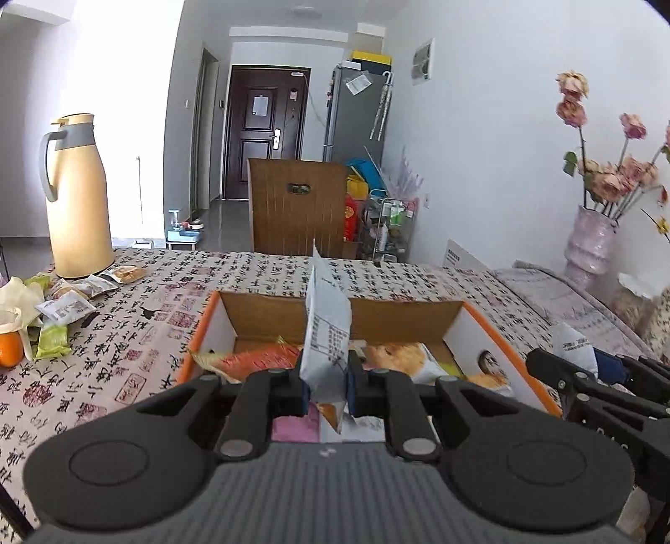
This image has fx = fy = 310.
Depth-wise, the yellow thermos at (78, 197) exceeds the orange cardboard box at (482, 331) by 0.2 ft.
Along the camera's viewing axis, the spot at pixel (408, 55) is 6.9 ft out.
Looking through the camera, the spot at pixel (211, 67) is about 10.0 ft away.
The segment joining the orange cardboard box at (482, 331) and the spot at pixel (275, 147) has a length of 14.9 ft.
